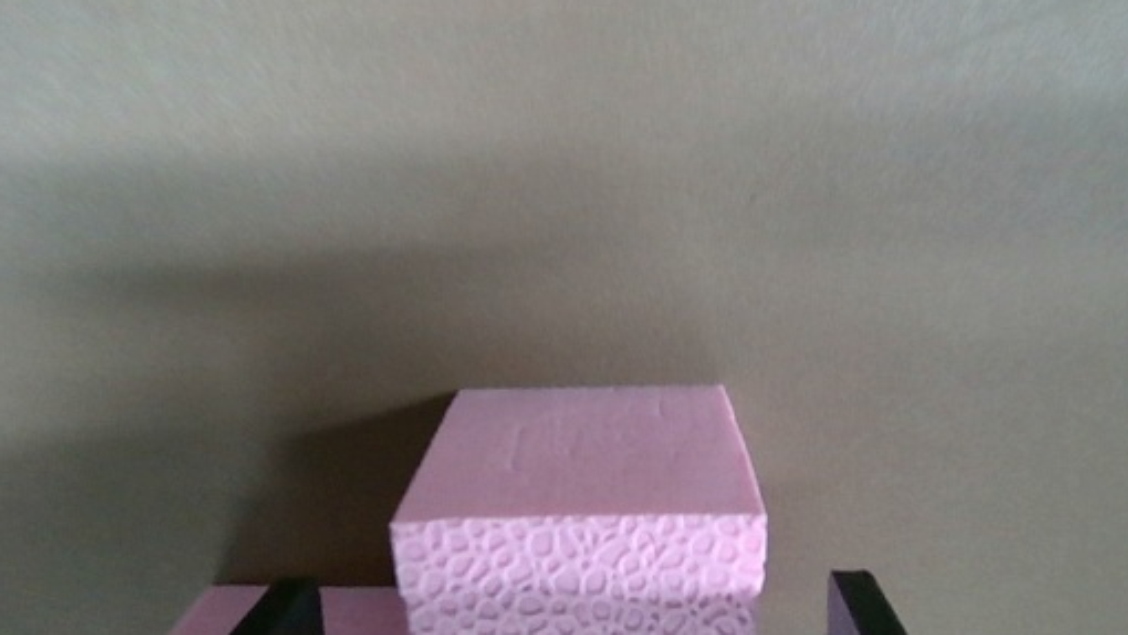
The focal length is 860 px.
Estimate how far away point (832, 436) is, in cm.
19.7
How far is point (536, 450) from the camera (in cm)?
15.9
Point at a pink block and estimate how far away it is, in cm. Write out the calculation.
Pixel: (580, 527)
Edges: (403, 596), (757, 596)
Size in pixels = 757 - 403 = 354 px
Real size ≈ 5.6 cm
Distance from the camera = focal length × real size / size in pixels = 860 × 5.6 / 354 = 13.6 cm
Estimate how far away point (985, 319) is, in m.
0.192
